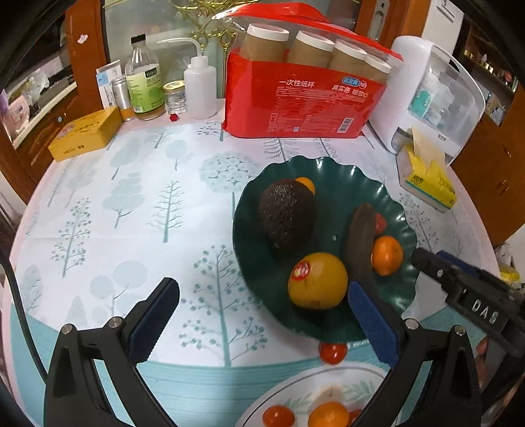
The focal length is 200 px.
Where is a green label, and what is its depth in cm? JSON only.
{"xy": [144, 86], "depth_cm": 27.7}
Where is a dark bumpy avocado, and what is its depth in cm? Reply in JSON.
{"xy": [287, 205], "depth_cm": 18.5}
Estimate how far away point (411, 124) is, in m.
0.278
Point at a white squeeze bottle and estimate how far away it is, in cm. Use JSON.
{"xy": [199, 76], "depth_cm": 27.7}
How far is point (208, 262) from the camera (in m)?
0.205
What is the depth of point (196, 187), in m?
0.257
